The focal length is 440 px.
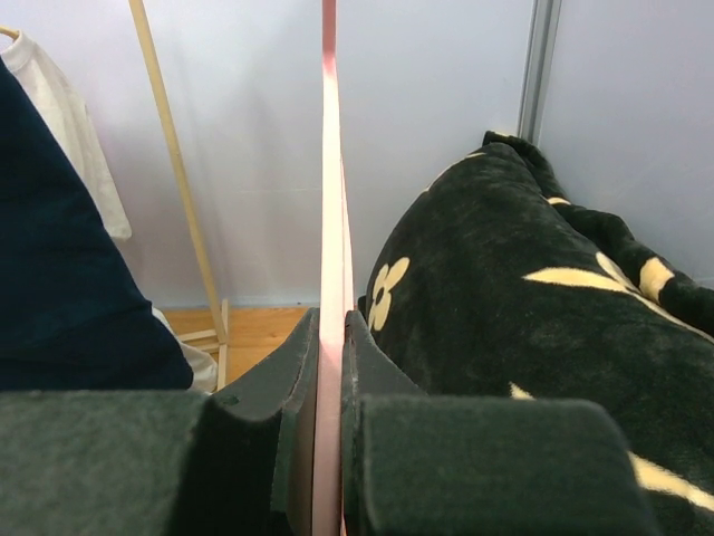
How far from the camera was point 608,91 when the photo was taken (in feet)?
1.68

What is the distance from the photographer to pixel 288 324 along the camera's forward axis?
833mm

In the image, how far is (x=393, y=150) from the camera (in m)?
0.76

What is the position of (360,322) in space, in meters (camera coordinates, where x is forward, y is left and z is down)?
(0.132, -0.002, 0.017)

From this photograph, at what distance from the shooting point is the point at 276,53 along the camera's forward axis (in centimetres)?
68.8

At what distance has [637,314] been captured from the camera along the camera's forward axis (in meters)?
0.29

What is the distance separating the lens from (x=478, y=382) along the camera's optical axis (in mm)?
307

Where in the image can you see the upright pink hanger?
(330, 134)

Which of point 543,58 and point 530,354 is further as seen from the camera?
point 543,58

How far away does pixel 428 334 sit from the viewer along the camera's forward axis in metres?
0.39

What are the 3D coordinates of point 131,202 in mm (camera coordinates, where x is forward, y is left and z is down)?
(826, 427, -120)

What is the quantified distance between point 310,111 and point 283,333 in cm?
39.8

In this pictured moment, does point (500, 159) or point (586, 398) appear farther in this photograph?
point (500, 159)

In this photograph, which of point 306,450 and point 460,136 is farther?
point 460,136

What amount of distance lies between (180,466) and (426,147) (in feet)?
2.52

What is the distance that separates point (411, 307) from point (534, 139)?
0.44m

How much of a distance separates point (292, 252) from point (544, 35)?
56.3 cm

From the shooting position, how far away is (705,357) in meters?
0.25
